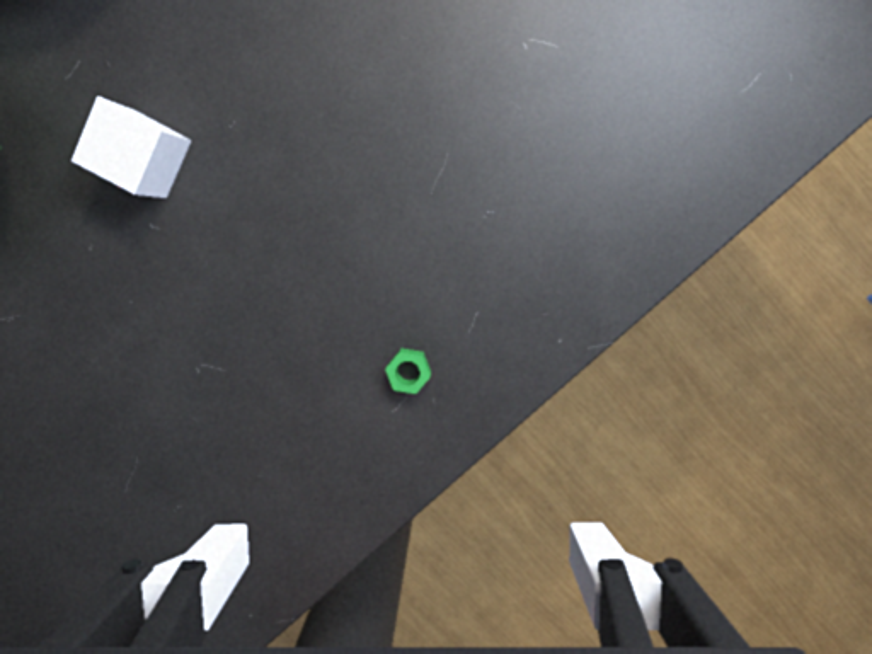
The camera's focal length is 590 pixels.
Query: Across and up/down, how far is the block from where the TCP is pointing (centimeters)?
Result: 17.2 left / 14.1 up
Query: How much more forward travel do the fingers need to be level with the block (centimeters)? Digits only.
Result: 18.7
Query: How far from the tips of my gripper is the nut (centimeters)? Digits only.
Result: 21.6
